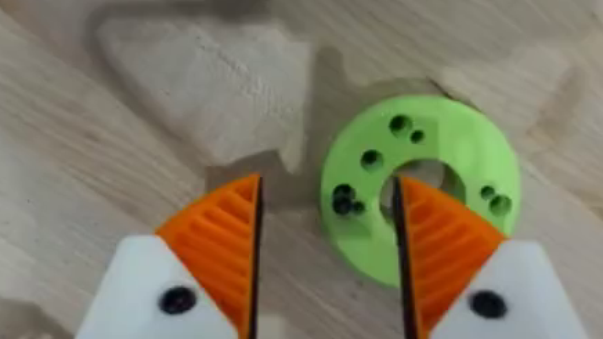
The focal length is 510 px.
**Depth estimate for pixel (531, 8), please.
(A) 104 cm
(B) 10 cm
(C) 48 cm
(D) 22 cm**
(D) 22 cm

**Depth estimate for pixel (542, 173), please.
(A) 7 cm
(B) 13 cm
(C) 24 cm**
(C) 24 cm

**Depth estimate for pixel (192, 195), please.
(A) 24 cm
(B) 66 cm
(C) 15 cm
(D) 40 cm**
(A) 24 cm

**Depth estimate for pixel (147, 173), please.
(A) 13 cm
(B) 42 cm
(C) 24 cm**
(C) 24 cm

